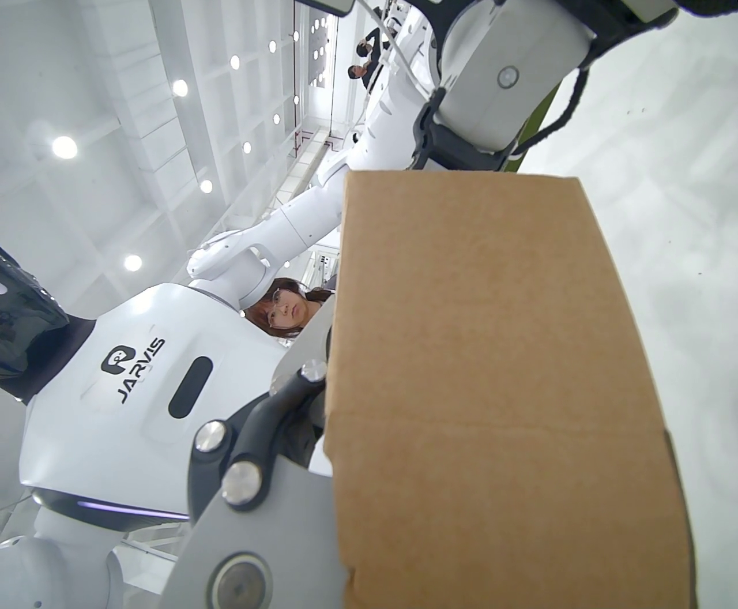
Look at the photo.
Say which is more distant from the camera: the surface at column 70, row 281 or the surface at column 445, row 285.

The surface at column 70, row 281 is further away.

The surface at column 109, row 36 — depth, in m?

The surface at column 109, row 36 sits about 2.90 metres away.

What's the 3D distance the surface at column 109, row 36 to the surface at column 192, row 104, in m?

approx 1.32 metres

Order the surface at column 516, row 218 and the surface at column 155, row 93 by distance to the camera: which is closest?

The surface at column 516, row 218 is in front.

Quick one: depth of the surface at column 192, row 104, in m?

That's 4.18 metres.

How far into the scene is the surface at column 189, row 12, counting from the camera, in m?

The depth is 3.53 metres.

